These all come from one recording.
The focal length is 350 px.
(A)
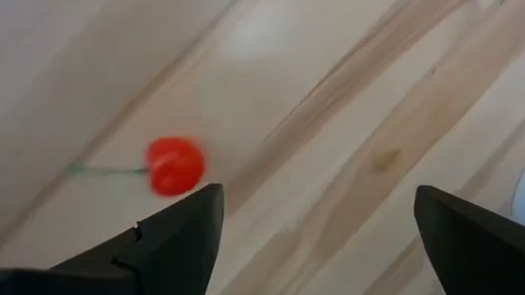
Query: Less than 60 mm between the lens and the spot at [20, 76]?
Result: no
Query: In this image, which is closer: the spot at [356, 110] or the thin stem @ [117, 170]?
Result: the thin stem @ [117, 170]
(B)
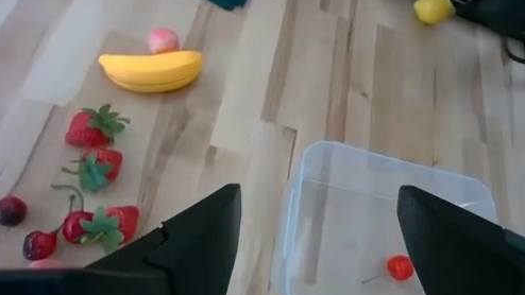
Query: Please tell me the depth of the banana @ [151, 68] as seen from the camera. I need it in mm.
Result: roughly 332 mm
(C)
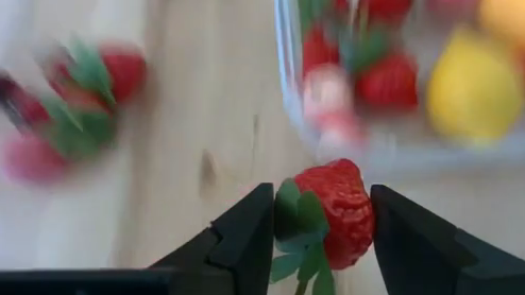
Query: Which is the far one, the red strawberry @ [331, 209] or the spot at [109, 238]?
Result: the spot at [109, 238]
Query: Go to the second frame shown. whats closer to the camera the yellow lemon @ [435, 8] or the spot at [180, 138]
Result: the spot at [180, 138]
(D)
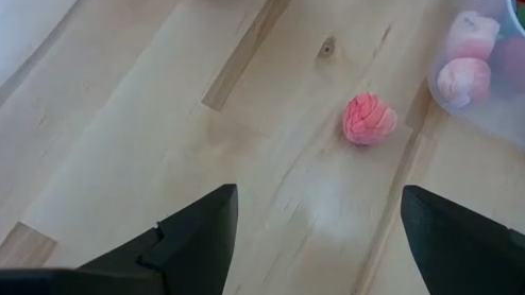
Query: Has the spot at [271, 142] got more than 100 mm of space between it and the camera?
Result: yes
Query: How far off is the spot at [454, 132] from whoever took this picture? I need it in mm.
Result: roughly 197 mm
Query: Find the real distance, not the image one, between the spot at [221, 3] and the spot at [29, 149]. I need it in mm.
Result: roughly 131 mm
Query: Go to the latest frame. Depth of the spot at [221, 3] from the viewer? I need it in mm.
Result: roughly 209 mm
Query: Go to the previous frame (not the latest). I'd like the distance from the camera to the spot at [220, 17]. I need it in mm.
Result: roughly 231 mm
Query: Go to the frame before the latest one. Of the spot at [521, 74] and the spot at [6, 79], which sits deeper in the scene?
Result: the spot at [6, 79]
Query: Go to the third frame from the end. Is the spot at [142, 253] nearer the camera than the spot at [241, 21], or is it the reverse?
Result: the spot at [142, 253]
